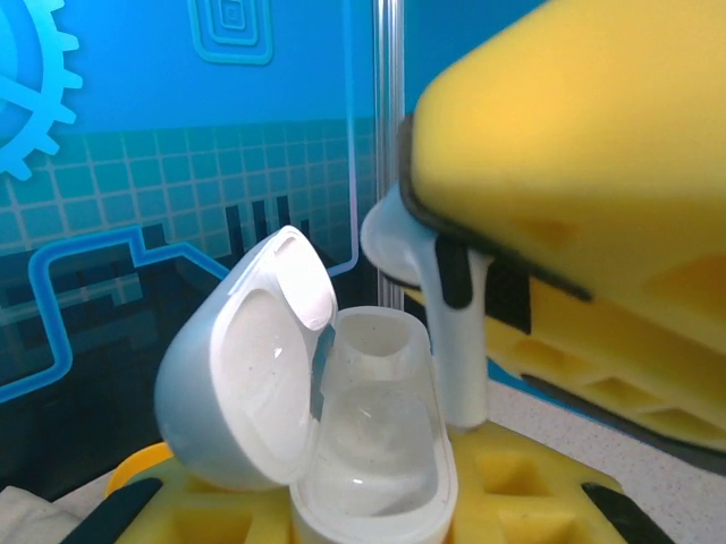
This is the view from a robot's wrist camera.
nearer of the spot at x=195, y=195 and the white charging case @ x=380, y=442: white charging case @ x=380, y=442
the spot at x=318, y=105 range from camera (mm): 678
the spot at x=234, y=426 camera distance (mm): 49
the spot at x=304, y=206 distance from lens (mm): 700
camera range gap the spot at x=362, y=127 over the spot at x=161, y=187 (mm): 221
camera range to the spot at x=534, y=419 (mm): 611
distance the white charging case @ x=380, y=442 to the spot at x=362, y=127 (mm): 741
